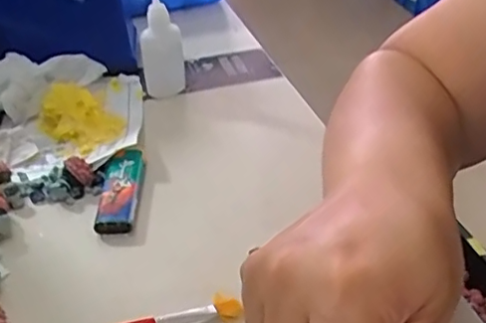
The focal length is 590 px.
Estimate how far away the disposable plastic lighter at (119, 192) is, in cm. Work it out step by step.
Opposite edges: (128, 149), (111, 235)
True size ≈ 5.5 cm
Size in the image = √((128 - 111)² + (235 - 149)²) = 88 px
Distance from the camera = focal length × true size / size in the image = 590 × 5.5 / 88 = 36.9 cm
